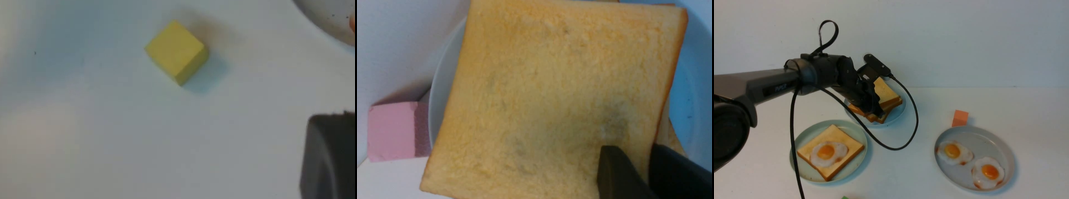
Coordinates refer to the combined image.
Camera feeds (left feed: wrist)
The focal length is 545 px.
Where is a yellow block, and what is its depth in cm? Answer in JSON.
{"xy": [176, 50], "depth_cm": 43.0}
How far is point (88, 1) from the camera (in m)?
0.503
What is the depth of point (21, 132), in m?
0.473
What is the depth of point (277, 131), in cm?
42.7
